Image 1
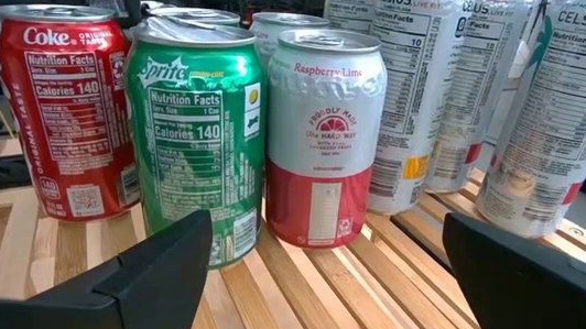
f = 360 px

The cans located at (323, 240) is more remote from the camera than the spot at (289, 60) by 4cm.
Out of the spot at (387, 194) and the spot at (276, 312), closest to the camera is the spot at (276, 312).
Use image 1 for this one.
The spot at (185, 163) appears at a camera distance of 16cm.
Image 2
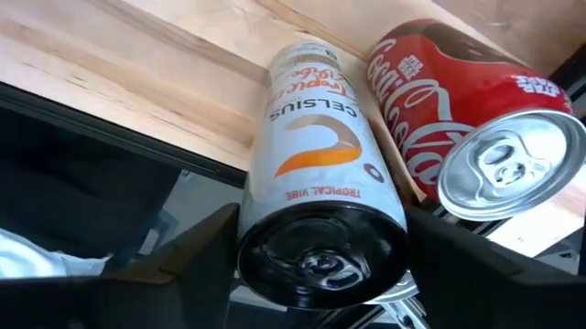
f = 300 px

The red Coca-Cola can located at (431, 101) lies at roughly 12cm from the camera.
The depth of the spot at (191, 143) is 26cm.
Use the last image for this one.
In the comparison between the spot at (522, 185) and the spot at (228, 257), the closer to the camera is the spot at (228, 257).
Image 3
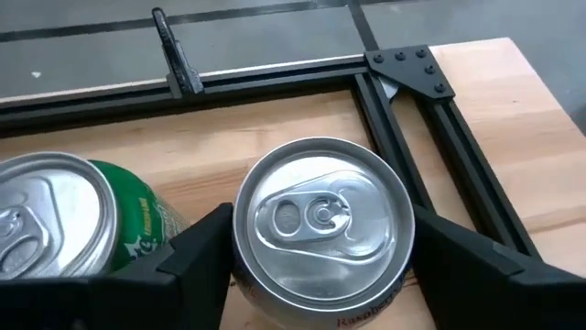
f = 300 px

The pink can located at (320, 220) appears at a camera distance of 9cm.
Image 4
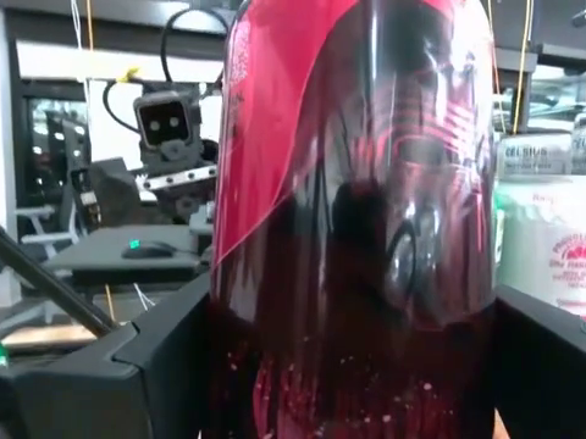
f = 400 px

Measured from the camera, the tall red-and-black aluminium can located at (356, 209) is 7cm away.
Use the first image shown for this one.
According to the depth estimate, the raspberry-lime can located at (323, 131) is 18cm from the camera.
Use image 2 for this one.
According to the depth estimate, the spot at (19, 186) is 42cm from the camera.
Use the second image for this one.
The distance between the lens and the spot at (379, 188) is 9cm.
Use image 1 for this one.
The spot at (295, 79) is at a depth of 17cm.
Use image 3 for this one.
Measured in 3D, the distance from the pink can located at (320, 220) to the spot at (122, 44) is 174cm.
